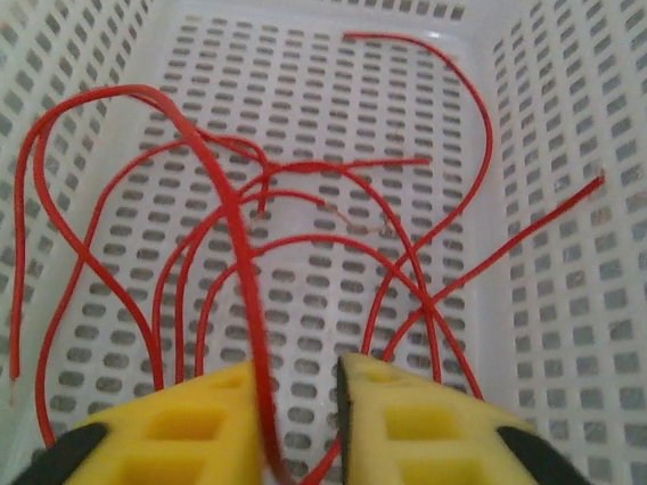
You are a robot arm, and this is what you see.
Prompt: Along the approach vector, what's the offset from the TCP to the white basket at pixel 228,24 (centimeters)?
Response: Roughly 22.3 centimeters

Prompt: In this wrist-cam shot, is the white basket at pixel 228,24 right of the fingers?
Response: No

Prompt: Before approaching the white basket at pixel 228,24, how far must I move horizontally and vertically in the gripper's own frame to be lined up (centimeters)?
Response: 4.5 centimeters left / 5.7 centimeters up

